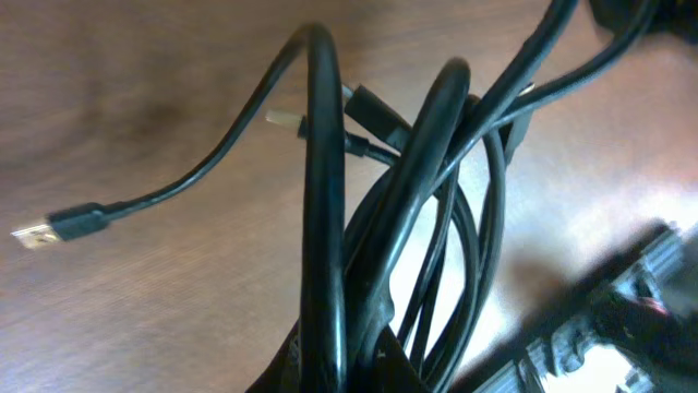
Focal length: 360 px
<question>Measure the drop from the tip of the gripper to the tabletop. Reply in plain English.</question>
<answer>The tips are 16.2 cm up.</answer>
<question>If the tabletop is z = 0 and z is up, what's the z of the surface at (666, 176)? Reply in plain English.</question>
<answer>Its height is 0.0 cm.</answer>
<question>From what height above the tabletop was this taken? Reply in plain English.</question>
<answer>The camera is at 24.1 cm.</answer>
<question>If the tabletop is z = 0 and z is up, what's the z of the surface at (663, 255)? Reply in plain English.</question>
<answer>It's 1.6 cm up.</answer>
